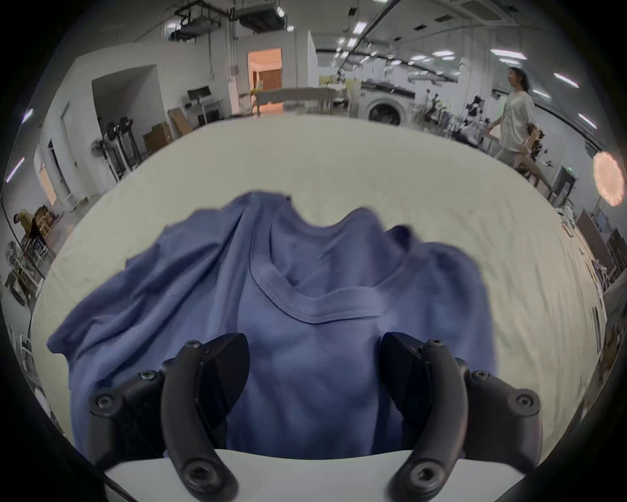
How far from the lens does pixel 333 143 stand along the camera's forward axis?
14.87 inches

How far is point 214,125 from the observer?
65.9cm

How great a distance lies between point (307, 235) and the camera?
0.155m

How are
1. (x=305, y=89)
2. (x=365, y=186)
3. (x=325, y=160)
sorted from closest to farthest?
(x=365, y=186) < (x=325, y=160) < (x=305, y=89)

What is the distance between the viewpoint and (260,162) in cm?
29.8

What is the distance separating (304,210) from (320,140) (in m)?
0.295

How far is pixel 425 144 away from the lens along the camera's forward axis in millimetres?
480

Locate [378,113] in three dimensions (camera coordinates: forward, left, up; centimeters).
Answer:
(148.5, -65.8, 141.6)

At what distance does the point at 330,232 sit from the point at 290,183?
0.421 feet

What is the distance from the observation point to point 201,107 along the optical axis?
3.445m

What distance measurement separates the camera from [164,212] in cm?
20.7

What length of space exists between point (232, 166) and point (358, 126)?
490 mm

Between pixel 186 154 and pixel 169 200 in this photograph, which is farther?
pixel 186 154

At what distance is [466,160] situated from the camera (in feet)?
1.454

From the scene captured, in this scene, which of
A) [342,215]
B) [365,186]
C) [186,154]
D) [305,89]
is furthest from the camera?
[305,89]

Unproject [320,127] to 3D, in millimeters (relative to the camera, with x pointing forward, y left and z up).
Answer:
(495, -20, 385)

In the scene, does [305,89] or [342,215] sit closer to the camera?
[342,215]

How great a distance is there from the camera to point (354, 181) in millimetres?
255

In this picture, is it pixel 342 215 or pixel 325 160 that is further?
pixel 325 160

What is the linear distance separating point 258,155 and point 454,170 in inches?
18.04

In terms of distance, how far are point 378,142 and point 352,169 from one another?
23.0 centimetres

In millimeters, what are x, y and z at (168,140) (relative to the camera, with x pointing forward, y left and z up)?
(3081, 3599, 2757)

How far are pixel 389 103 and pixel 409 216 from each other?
1918 millimetres
